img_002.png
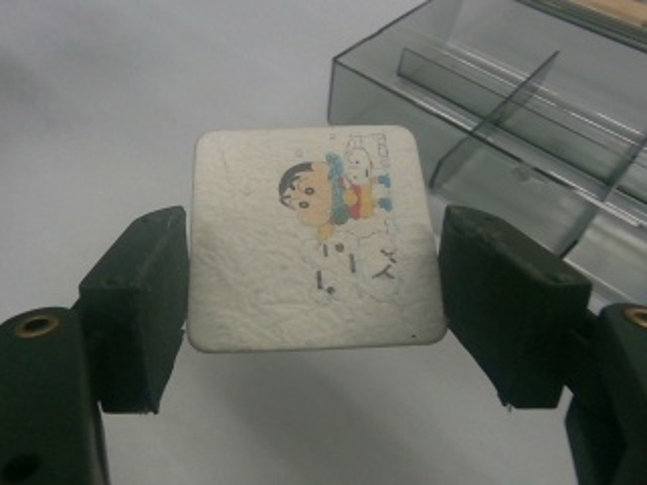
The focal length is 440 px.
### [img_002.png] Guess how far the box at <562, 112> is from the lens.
9.8 inches

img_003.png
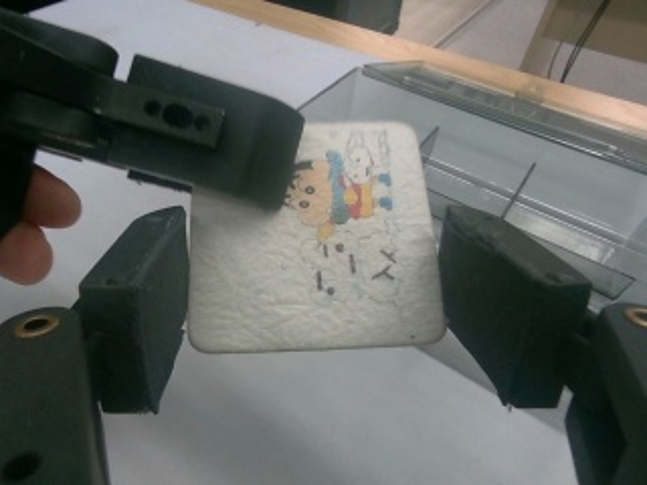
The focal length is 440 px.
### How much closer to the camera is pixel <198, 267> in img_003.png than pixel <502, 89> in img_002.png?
6.8 inches

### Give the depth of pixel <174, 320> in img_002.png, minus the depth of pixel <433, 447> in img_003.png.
-3.5 inches

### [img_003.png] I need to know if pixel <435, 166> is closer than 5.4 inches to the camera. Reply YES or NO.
NO

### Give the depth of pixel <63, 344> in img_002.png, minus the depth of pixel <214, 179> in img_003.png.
-1.3 inches

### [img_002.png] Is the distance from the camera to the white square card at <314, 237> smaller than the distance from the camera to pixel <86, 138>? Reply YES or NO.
YES

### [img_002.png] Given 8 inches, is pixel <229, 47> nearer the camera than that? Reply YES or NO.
NO

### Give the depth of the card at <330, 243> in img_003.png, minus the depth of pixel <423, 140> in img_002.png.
-3.6 inches

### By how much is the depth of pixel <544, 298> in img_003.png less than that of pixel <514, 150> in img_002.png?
6.1 inches

